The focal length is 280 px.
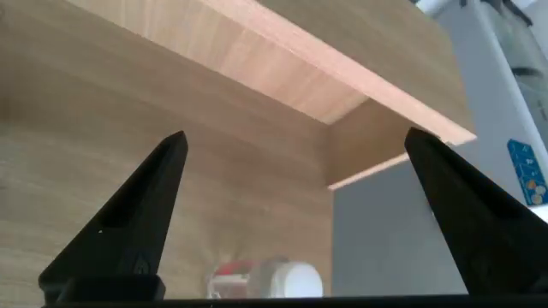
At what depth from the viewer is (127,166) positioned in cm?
36.5

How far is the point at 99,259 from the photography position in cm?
6.8

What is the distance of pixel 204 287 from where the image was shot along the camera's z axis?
0.369 metres

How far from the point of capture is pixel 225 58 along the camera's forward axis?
446mm

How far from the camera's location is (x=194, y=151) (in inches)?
16.70
